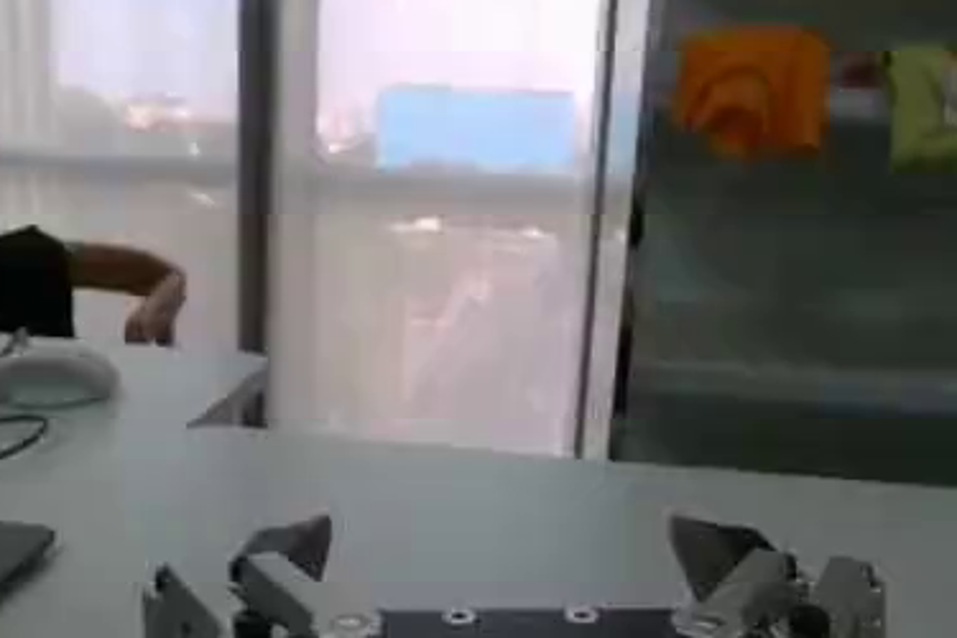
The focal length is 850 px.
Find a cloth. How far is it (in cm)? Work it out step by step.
Location: (754, 70)
Opposite edges: (677, 91), (825, 91)
Span in the image = 825 - 677 = 148 px
Physical span: about 17.8 cm
Distance = focal length * physical span / span in the image = 850 * 17.8 / 148 = 102.2 cm
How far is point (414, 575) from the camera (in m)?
0.418
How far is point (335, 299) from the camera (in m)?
1.773
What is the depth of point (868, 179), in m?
1.396
